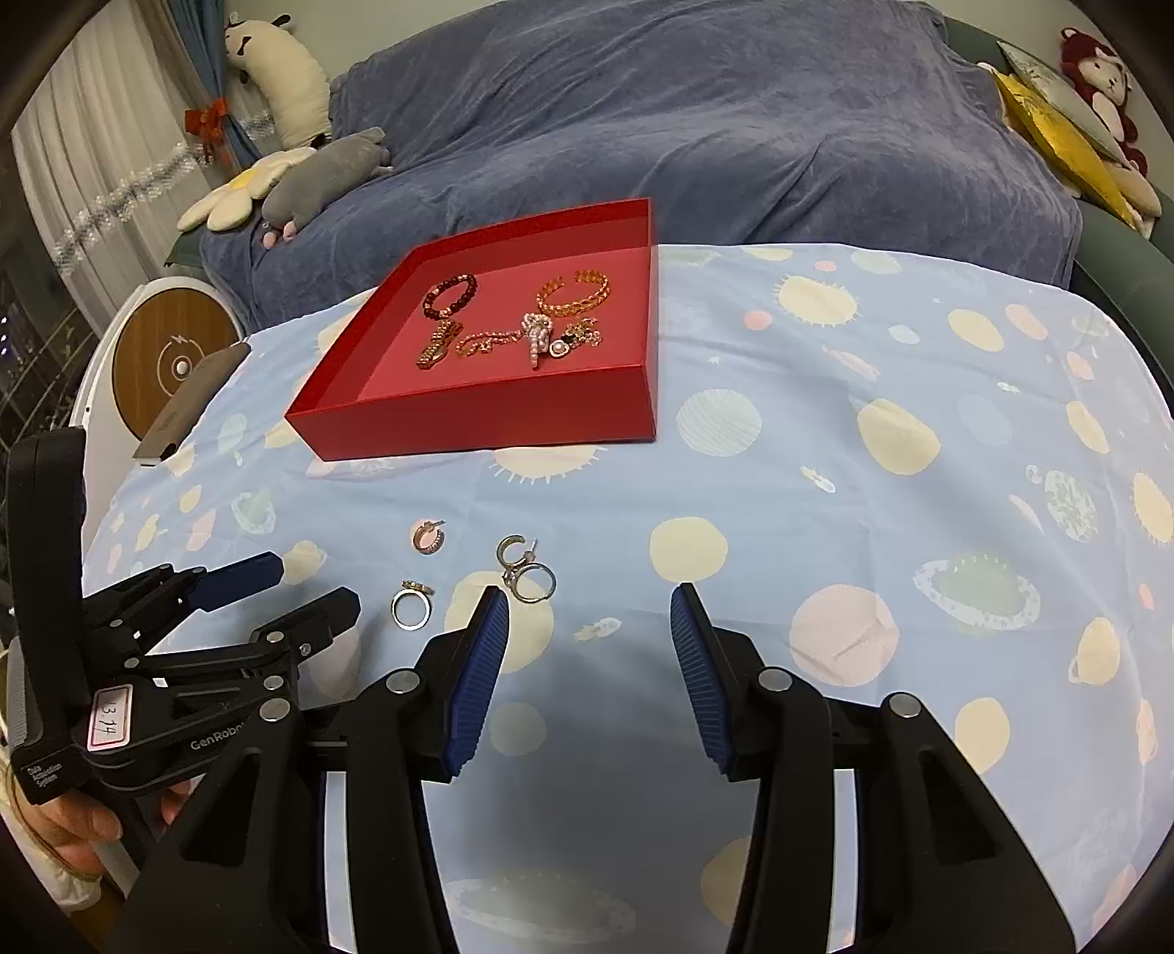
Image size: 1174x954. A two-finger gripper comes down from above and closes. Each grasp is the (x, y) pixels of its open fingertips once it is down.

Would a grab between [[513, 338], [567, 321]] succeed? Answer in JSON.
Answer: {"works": true}

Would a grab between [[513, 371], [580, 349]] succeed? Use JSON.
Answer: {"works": false, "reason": "slips"}

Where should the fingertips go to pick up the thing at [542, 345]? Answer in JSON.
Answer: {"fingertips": [[519, 344], [569, 329]]}

